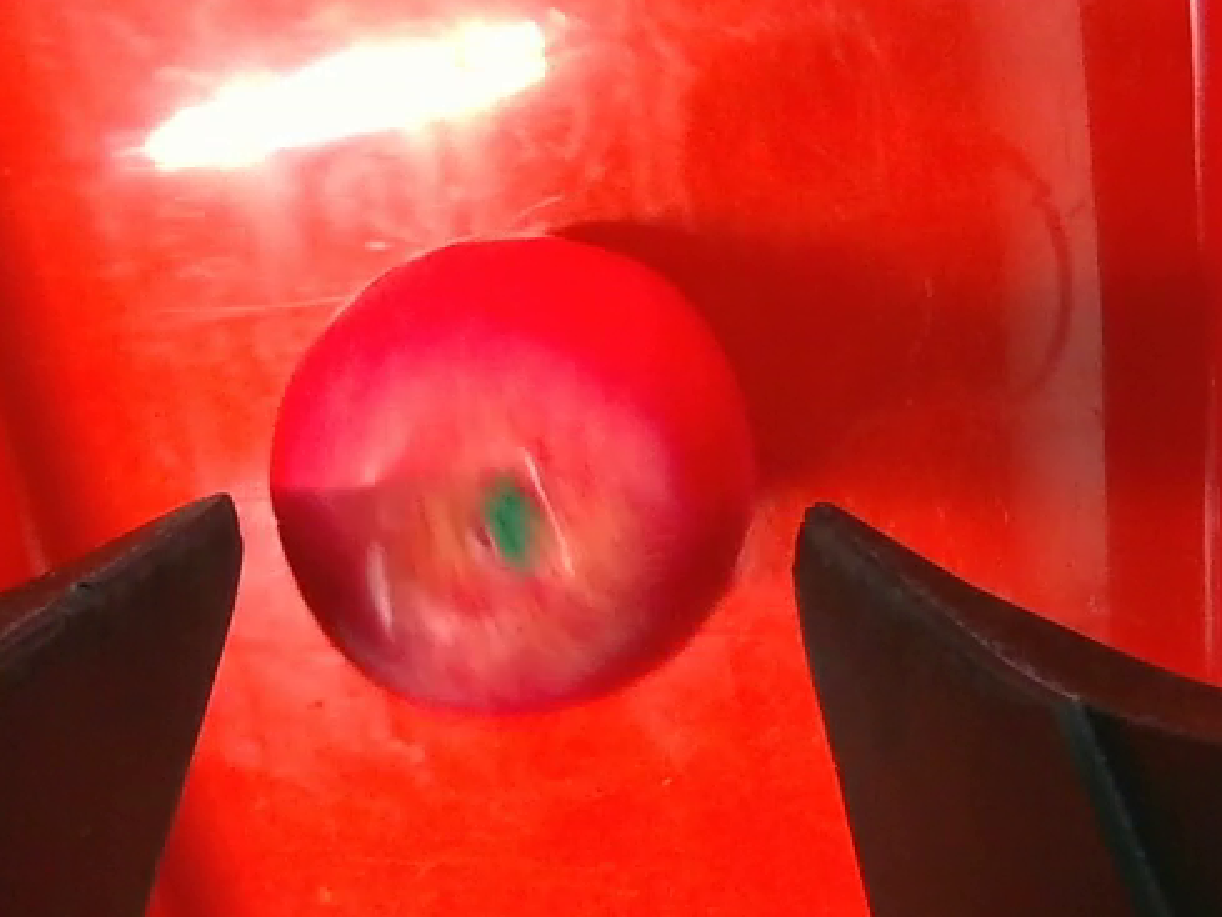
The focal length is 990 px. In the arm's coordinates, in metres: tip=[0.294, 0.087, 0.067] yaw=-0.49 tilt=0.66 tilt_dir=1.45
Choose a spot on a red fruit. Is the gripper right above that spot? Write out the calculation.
Red fruit: pixel (511, 463)
Where the gripper would land: (509, 523)
Offset right in the image ≈ 0.004 m
Offset up in the image ≈ 0.014 m
Image right, in the arm's axes = (cos(yaw), sin(yaw)) = (cos(-0.49), sin(-0.49)) = (0.882, -0.471)
Image up, in the arm's axes = (-sin(yaw), cos(yaw)) = (0.471, 0.882)
Move = offset right × image right + offset up × image up = 0.004 × (0.882, -0.471) + 0.014 × (0.471, 0.882) = (0.010, 0.010) m
Target = tip + move = (0.294, 0.087) + (0.010, 0.010) = (0.304, 0.097) m
Length of the move = √(0.010² + 0.010²) = 0.014 m
Lined up (within 0.02 m)? 0.014 < 0.02, so yes
